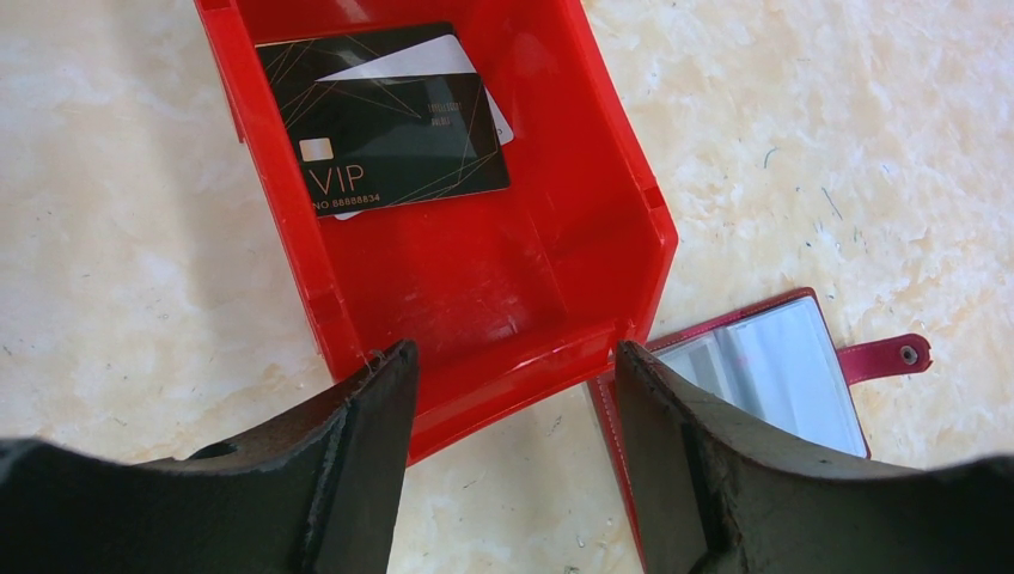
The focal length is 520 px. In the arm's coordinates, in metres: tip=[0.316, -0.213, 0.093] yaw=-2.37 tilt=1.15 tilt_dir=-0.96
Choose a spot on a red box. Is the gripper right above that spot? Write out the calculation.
Red box: at (512, 275)
Spot straight below the gripper: (476, 368)
Gap right in the image ≈ 0.025 m
Gap up in the image ≈ 0.046 m
Image right, in the arm's axes = (cos(yaw), sin(yaw)) = (cos(-2.37), sin(-2.37)) = (-0.717, -0.697)
Image up, in the arm's axes = (-sin(yaw), cos(yaw)) = (0.697, -0.717)
Move = gap right × image right + gap up × image up = 0.025 × (-0.717, -0.697) + 0.046 × (0.697, -0.717) = (0.014, -0.050) m
New position = tip + move = (0.316, -0.213) + (0.014, -0.050) = (0.330, -0.263) m
Distance to move = √(0.014² + (-0.050)²) = 0.052 m
Lined up (within 0.02 m)? 0.052 ≥ 0.02, so no
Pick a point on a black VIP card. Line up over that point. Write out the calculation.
Black VIP card: at (396, 144)
Spot straight below the gripper: (476, 368)
Gap right in the image ≈ -0.033 m
Gap up in the image ≈ 0.088 m
Image right, in the arm's axes = (cos(yaw), sin(yaw)) = (cos(-2.37), sin(-2.37)) = (-0.717, -0.697)
Image up, in the arm's axes = (-sin(yaw), cos(yaw)) = (0.697, -0.717)
Move = gap right × image right + gap up × image up = -0.033 × (-0.717, -0.697) + 0.088 × (0.697, -0.717) = (0.085, -0.040) m
New position = tip + move = (0.316, -0.213) + (0.085, -0.040) = (0.401, -0.253) m
Distance to move = √(0.085² + (-0.040)²) = 0.094 m
Lined up to begin with (within 0.02 m)? 0.094 ≥ 0.02, so no
